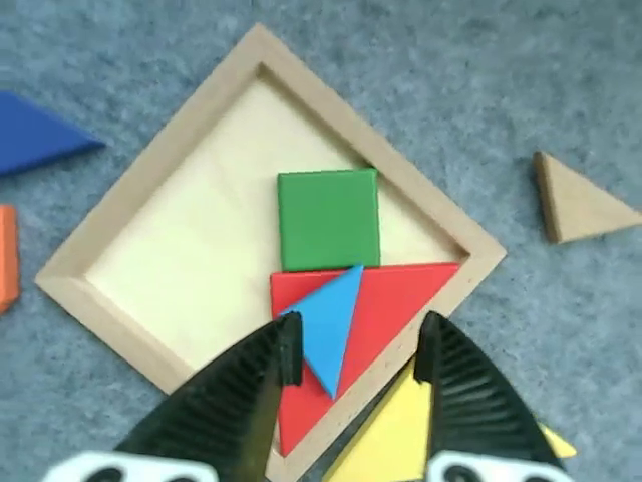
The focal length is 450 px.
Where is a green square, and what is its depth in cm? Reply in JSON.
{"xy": [328, 213], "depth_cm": 15.9}
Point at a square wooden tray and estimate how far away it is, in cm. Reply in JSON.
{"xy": [164, 270], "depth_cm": 16.9}
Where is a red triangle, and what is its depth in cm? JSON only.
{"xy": [393, 291], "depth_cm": 16.2}
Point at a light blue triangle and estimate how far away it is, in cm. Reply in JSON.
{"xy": [326, 310], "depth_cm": 15.8}
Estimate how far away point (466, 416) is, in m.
0.085
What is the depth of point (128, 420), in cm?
17.3
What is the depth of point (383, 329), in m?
0.163
